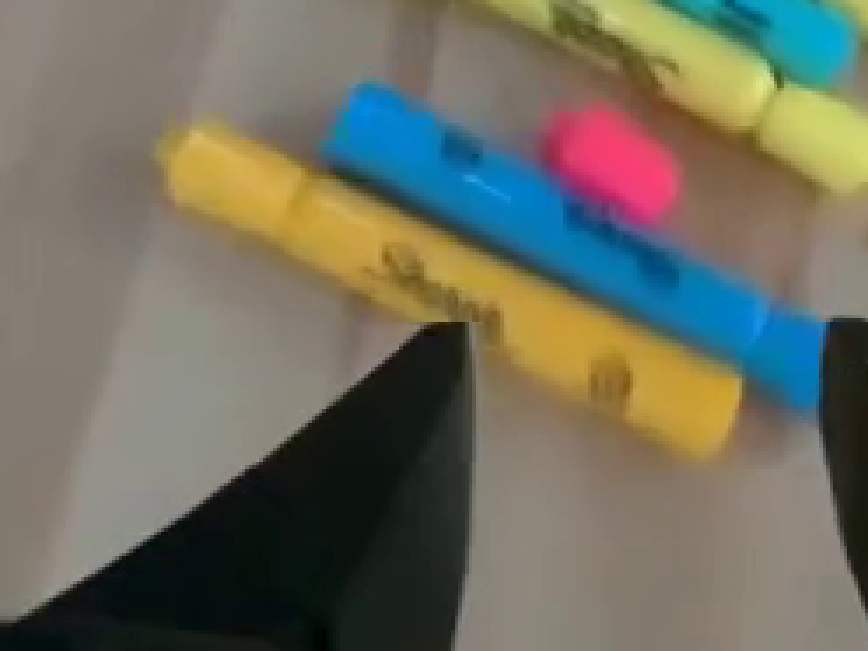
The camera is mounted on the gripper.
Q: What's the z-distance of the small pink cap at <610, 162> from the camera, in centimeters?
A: I'd say 22.9 cm.
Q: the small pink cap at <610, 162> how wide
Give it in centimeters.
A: 1.9 cm wide.
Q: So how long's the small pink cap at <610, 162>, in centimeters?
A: Maybe 3.0 cm.
